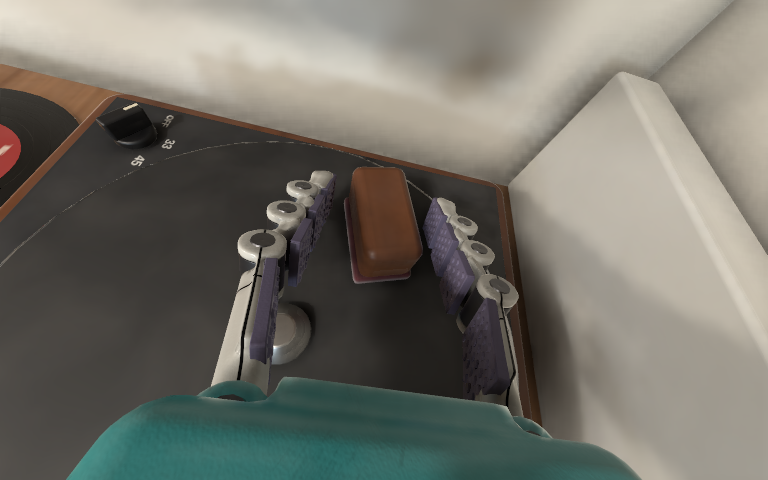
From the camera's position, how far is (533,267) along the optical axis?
0.269 m

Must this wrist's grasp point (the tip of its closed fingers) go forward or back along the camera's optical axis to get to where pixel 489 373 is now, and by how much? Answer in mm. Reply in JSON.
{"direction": "back", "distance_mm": 77}

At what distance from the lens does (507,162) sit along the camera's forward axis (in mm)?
353

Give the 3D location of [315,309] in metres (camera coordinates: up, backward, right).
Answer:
(-0.039, -0.151, -0.038)

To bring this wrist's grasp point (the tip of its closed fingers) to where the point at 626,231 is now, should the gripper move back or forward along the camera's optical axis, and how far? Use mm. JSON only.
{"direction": "forward", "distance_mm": 37}

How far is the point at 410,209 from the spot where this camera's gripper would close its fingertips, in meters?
0.016

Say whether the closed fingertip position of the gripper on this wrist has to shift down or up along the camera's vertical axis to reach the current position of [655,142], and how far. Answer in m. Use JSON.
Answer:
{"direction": "up", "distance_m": 0.052}

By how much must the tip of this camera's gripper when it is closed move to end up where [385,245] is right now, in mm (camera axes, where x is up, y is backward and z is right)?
(-16, 16, 2)

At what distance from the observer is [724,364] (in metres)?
0.128

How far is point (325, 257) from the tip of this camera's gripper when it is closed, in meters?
0.046

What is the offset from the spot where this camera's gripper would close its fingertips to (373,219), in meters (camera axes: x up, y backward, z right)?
(-0.003, 0.011, -0.004)

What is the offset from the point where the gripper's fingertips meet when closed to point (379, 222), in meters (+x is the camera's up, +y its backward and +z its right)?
(-0.004, 0.011, -0.001)

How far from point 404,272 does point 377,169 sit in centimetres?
6.1

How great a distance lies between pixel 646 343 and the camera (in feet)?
0.529

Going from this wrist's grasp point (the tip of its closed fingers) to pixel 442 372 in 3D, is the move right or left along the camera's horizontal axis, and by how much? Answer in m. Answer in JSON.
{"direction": "right", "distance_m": 0.034}

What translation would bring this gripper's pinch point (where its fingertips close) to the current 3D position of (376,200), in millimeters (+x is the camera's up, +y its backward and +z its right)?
(8, 5, -3)

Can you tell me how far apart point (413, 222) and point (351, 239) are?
0.044 m

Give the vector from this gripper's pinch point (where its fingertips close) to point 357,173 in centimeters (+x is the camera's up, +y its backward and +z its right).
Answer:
(2.4, -0.3, -1.4)

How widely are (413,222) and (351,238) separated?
0.044m

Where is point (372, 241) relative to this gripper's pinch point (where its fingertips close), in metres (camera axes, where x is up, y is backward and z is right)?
(-0.014, 0.016, -0.004)
